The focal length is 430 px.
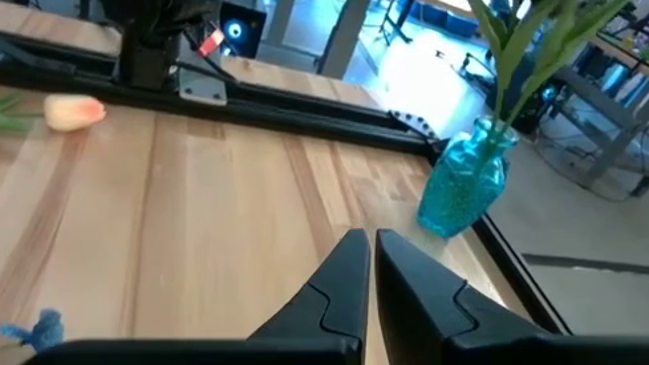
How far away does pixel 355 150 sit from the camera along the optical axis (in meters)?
0.547

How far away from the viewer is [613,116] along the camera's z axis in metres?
2.790

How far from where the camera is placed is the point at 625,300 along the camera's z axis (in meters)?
2.011

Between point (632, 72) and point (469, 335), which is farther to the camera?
point (632, 72)

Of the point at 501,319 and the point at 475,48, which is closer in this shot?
the point at 501,319

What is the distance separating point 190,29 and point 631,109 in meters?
3.193

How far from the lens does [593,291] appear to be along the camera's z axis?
1.984 meters

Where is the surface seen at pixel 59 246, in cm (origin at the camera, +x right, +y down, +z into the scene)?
(-18.3, 4.4, 30.4)

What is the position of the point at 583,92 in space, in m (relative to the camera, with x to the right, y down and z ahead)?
(1.849, -0.644, 3.002)

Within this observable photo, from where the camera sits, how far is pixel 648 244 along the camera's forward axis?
254.8 centimetres

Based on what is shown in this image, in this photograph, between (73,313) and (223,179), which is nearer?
(73,313)

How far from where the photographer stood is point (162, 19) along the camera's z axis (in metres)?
0.401

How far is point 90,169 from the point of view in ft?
1.219

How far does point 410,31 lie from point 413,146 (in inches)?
164.62

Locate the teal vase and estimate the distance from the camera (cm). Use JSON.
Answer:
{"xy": [463, 183], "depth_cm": 41.5}

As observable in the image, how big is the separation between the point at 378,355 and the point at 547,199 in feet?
8.582

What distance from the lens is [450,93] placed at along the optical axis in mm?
3413

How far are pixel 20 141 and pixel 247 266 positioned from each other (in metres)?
0.221
